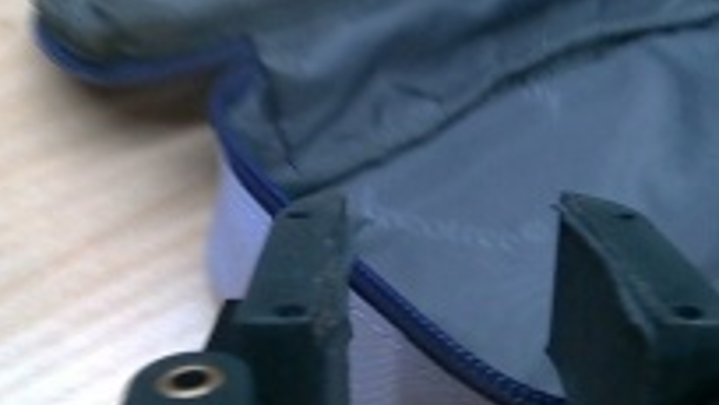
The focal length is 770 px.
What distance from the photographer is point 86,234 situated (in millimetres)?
187

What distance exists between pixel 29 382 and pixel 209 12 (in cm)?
9.6

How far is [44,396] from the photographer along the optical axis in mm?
158

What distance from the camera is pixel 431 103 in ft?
0.705

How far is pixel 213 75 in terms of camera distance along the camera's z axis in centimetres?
22.8

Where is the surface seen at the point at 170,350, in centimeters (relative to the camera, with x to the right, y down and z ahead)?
(-4.1, 3.2, 16.6)

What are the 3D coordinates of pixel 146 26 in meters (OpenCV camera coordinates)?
(-0.052, -0.043, 0.191)

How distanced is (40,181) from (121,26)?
4.5 cm

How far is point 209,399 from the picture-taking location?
68 millimetres

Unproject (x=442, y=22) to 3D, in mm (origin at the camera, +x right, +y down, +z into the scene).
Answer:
(23, -50, 214)

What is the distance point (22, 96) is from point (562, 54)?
0.521 feet

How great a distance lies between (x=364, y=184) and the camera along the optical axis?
0.199 meters

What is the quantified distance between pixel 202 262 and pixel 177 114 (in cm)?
5.4

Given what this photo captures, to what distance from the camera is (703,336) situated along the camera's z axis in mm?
73

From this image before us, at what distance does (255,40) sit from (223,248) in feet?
0.189

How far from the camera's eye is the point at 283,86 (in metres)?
0.194

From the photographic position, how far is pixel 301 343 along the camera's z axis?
0.247ft
